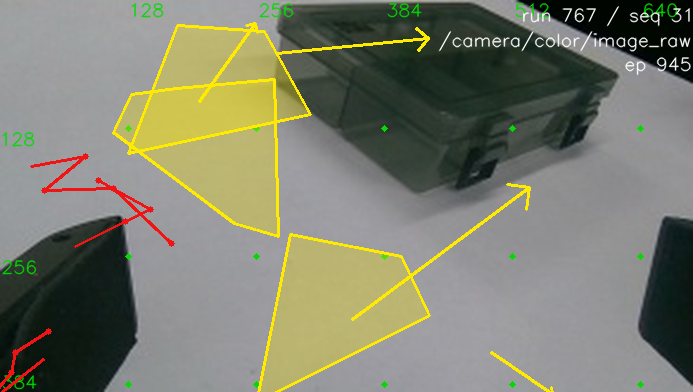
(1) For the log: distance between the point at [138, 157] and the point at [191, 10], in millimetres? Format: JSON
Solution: {"result_mm": 202}
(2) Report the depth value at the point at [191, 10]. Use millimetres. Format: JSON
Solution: {"result_mm": 392}
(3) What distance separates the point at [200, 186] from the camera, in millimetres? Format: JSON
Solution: {"result_mm": 227}
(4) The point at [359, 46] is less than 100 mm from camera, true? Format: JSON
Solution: {"result": false}
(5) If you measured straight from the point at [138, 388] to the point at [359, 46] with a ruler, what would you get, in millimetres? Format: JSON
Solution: {"result_mm": 209}
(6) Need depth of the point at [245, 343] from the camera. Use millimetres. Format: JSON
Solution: {"result_mm": 168}
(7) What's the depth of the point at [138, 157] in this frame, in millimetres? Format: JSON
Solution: {"result_mm": 232}
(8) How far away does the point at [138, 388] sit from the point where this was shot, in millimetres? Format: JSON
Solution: {"result_mm": 145}
